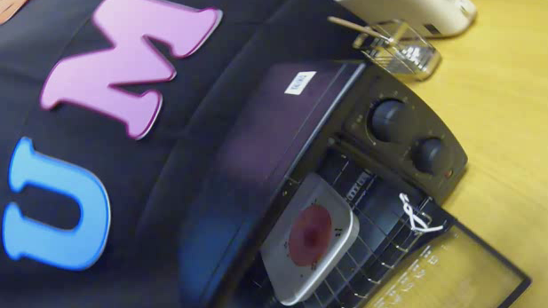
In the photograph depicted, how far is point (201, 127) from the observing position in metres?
0.63

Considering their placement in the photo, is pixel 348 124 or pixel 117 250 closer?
pixel 348 124

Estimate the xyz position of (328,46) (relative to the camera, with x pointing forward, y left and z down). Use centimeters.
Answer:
(71.4, -13.1, -34.2)

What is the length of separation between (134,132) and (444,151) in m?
0.57

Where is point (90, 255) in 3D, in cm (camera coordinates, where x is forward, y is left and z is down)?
(54.9, 46.0, 24.0)

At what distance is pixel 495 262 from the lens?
19.1 centimetres

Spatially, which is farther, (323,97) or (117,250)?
(117,250)

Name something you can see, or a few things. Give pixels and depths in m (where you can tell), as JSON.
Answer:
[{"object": "clear container", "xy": [404, 51]}, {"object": "wire rack", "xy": [373, 252]}, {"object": "toaster oven", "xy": [298, 164], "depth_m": 0.190}, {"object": "pale square plate", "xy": [309, 237]}, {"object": "lowered door", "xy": [440, 297], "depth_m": 0.217}, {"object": "white cord", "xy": [414, 219]}]

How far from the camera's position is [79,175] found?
531 millimetres

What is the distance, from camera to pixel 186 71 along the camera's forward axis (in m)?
0.60

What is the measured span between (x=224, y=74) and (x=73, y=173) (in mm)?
421

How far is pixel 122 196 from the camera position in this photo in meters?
0.58

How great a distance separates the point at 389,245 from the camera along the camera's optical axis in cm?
25.7

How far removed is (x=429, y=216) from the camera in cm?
23.7

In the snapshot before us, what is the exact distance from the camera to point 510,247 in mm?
186

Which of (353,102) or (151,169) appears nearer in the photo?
(353,102)

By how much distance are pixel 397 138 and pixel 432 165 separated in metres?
0.05

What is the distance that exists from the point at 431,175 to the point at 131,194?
1.938 feet
